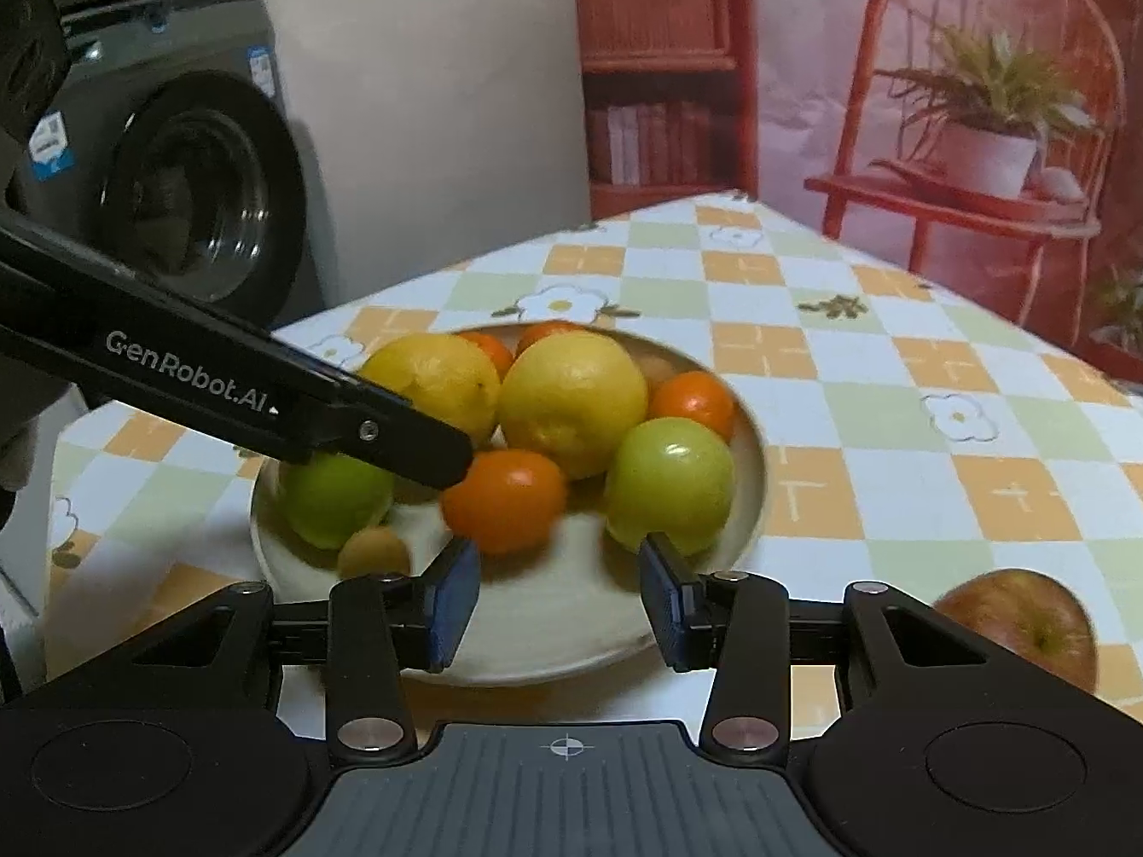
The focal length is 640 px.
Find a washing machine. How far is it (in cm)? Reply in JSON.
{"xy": [164, 158], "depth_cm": 89.3}
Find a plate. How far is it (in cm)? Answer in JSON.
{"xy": [557, 612], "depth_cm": 20.2}
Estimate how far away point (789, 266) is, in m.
0.42
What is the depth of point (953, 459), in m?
0.25
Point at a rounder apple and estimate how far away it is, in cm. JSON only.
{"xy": [671, 477], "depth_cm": 19.5}
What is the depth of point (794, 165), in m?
0.71
